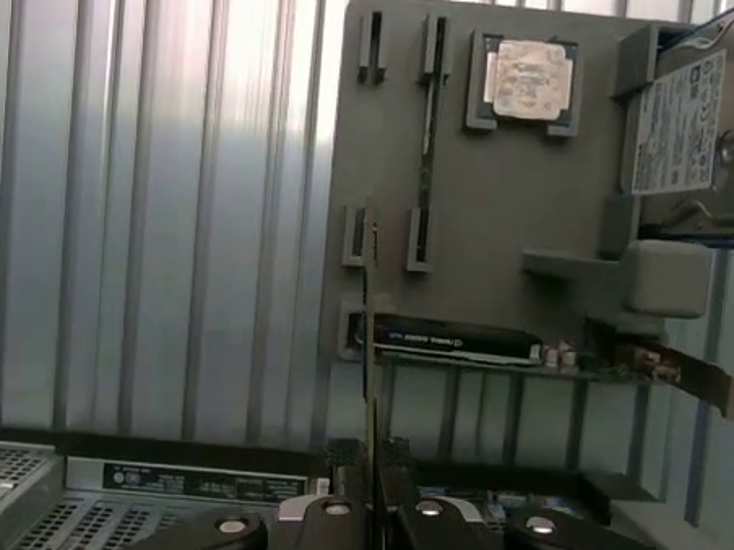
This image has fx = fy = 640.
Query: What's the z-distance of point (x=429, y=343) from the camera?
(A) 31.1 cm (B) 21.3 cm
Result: A
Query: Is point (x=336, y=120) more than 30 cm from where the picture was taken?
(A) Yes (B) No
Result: A
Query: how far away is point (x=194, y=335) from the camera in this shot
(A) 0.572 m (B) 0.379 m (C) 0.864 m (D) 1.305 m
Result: B
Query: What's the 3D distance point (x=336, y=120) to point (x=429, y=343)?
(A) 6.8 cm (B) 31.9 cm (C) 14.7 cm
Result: C
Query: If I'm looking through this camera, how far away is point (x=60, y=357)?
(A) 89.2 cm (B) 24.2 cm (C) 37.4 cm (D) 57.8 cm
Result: C
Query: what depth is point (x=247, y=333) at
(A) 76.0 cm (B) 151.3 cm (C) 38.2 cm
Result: C
